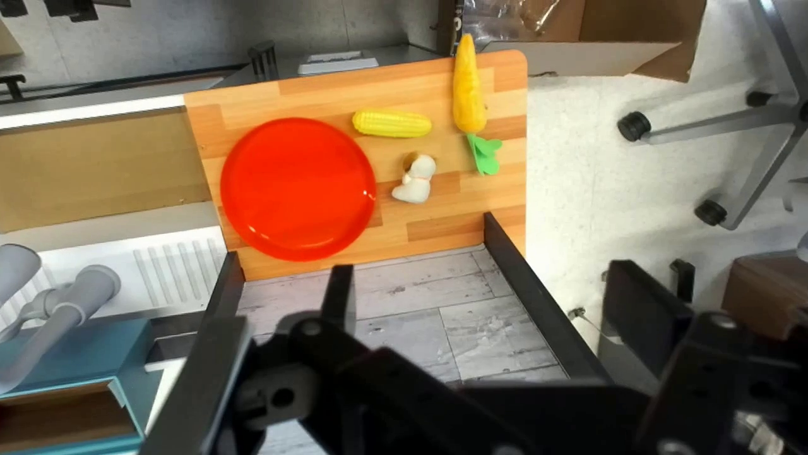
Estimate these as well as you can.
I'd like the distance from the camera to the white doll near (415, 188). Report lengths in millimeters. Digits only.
562
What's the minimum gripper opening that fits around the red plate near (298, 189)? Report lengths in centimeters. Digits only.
18.8
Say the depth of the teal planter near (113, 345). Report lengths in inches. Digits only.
20.9
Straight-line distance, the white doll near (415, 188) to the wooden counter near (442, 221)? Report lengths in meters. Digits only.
0.073
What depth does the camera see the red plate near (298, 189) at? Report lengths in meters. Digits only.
0.571
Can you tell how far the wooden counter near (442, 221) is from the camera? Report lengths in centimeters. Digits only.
61.1
